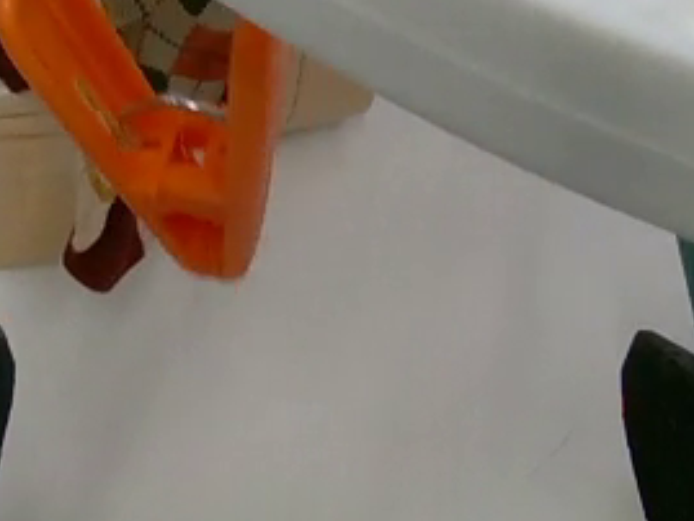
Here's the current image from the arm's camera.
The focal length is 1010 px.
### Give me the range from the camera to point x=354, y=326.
459 mm

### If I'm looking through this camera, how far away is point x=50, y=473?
398 mm

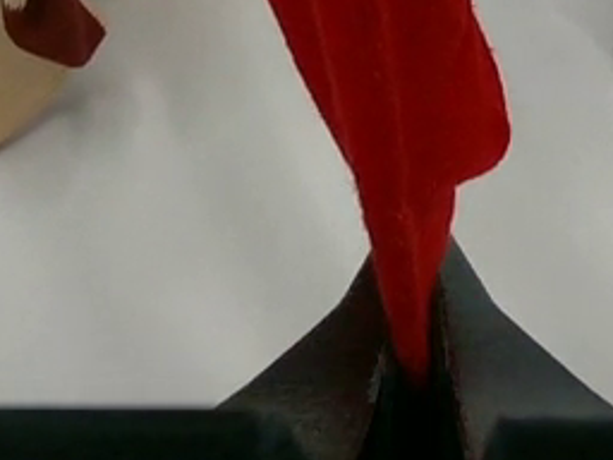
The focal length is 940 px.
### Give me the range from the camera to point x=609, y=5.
357 mm

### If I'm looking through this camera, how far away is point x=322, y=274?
300 mm

